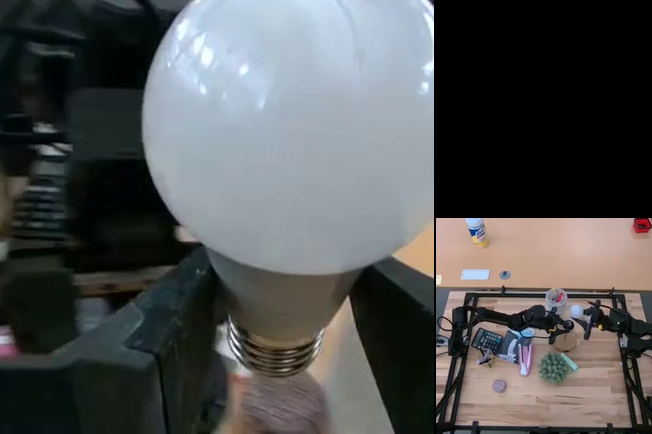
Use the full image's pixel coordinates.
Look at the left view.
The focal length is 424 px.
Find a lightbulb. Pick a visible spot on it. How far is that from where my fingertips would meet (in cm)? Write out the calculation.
Where the fingertips would meet: at (280, 266), depth ≈ 10.9 cm
Lightbulb: at (306, 121), depth ≈ 6.0 cm
Forward = object depth − fingertip depth = 6.0 − 10.9 = -4.9 cm
Right of the fingertips ≈ -0.1 cm
Down from the fingertips ≈ -2.9 cm
Total distance = √(forward² + right² + down²) = √((-4.9)² + (-0.1)² + (-2.9)²) = 5.7 cm
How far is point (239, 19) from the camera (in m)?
0.064
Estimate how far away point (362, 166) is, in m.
0.062
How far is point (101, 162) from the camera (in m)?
0.156
